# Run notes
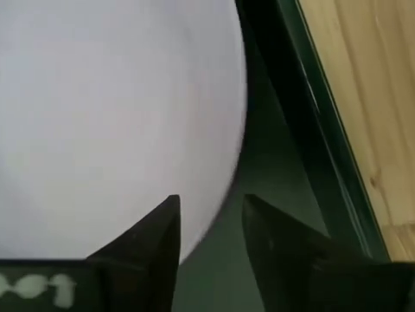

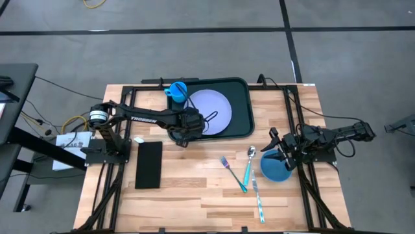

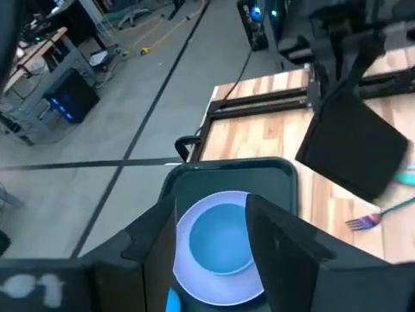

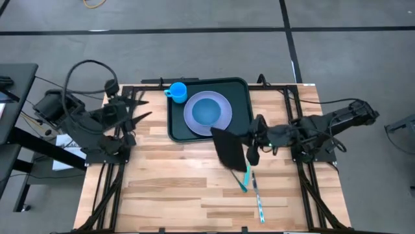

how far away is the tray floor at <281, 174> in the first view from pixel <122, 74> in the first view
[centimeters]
That's roughly 10.2 cm.
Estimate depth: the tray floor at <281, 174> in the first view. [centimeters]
Maybe 15.1 cm.
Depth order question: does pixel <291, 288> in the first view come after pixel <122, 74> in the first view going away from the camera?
No
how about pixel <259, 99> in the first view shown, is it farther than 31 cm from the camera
No
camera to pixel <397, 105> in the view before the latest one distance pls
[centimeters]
About 68.7 cm.
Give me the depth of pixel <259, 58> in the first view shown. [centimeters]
Its depth is about 13.9 cm.
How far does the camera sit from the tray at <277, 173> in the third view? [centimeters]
About 68.9 cm.
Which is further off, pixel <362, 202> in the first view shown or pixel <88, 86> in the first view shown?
Pixel <88, 86> in the first view shown is deeper.
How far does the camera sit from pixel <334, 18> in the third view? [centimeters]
35.2 cm or so.
